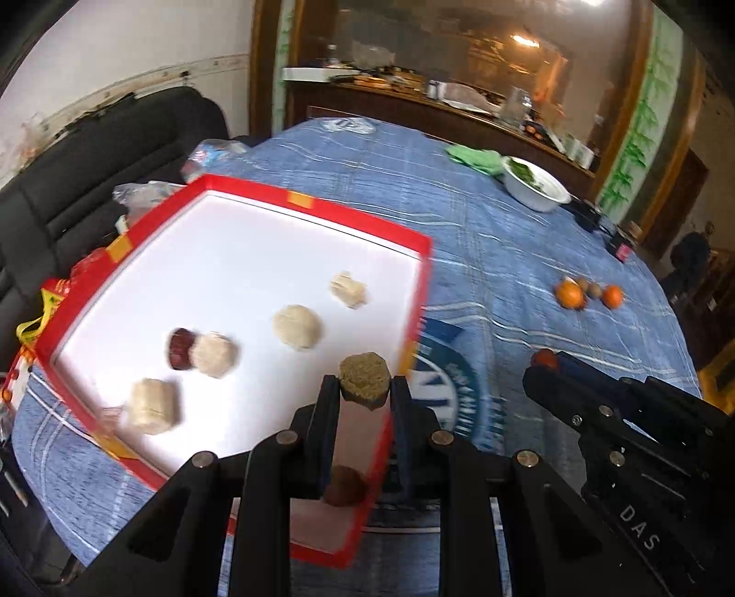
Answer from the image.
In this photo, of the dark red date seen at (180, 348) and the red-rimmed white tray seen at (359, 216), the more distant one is the red-rimmed white tray.
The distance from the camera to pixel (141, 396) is 11 centimetres.
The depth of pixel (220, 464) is 7 centimetres.
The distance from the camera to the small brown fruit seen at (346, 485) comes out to 12 centimetres.
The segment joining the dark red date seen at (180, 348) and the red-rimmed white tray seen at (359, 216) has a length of 19 centimetres.
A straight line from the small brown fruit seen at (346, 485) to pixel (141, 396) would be 12 centimetres long.
